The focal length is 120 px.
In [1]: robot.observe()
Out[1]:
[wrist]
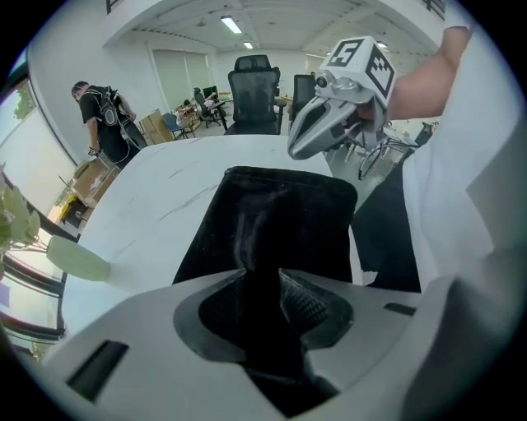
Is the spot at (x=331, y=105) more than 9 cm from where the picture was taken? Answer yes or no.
yes
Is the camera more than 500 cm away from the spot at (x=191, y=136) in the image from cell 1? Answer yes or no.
no
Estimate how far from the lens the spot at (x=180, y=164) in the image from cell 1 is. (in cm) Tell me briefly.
It's roughly 29.2 cm from the lens.
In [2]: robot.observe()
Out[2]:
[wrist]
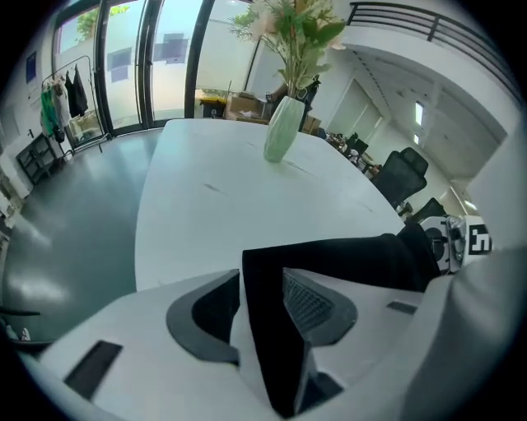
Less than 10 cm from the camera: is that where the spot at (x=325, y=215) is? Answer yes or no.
no
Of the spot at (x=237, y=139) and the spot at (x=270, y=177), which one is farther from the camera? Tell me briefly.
I'd go with the spot at (x=237, y=139).
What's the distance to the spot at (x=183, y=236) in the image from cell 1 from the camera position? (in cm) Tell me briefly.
Depth: 18.2 cm.
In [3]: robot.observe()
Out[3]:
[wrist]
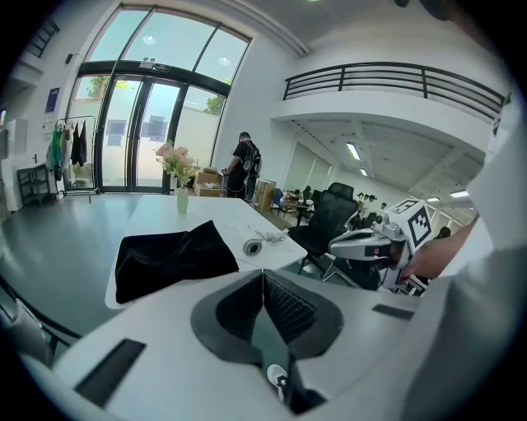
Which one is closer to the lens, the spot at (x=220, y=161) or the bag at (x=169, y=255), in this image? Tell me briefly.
That would be the bag at (x=169, y=255).
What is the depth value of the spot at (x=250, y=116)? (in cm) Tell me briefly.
I'd say 258.7 cm.
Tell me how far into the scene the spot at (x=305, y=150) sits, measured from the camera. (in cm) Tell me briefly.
Around 415.5 cm.
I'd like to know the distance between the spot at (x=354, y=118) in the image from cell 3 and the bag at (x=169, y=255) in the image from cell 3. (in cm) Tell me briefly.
They're about 284.3 cm apart.
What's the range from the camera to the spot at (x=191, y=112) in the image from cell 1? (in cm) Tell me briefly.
Roughly 280.5 cm.
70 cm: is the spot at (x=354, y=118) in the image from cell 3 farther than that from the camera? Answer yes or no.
yes
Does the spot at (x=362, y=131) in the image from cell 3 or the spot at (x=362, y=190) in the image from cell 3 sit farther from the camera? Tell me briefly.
The spot at (x=362, y=190) in the image from cell 3 is deeper.
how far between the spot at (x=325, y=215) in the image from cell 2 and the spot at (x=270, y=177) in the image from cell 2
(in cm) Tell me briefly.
11.9 cm
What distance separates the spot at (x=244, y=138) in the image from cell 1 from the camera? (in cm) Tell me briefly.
36.5 cm from the camera.
